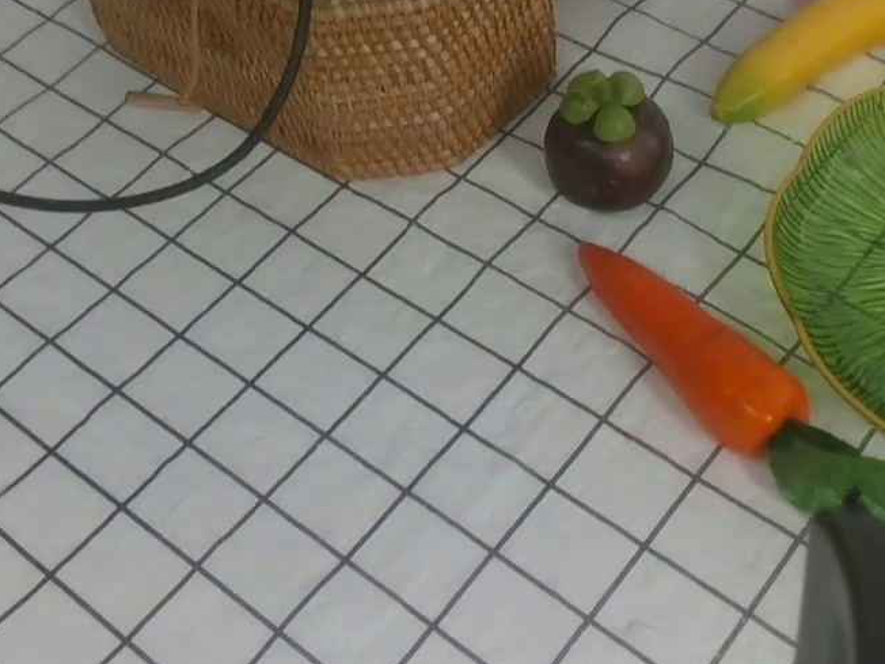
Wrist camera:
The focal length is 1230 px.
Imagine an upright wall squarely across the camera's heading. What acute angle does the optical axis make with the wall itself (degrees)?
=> 37 deg
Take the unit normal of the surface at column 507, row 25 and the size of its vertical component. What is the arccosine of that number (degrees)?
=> 89 deg
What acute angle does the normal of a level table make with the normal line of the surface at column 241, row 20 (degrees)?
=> 89 deg
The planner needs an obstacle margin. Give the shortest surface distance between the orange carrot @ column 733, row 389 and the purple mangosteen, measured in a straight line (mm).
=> 29 millimeters
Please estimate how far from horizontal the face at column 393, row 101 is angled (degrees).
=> 87 deg
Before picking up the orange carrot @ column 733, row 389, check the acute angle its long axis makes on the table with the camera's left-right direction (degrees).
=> 55 deg
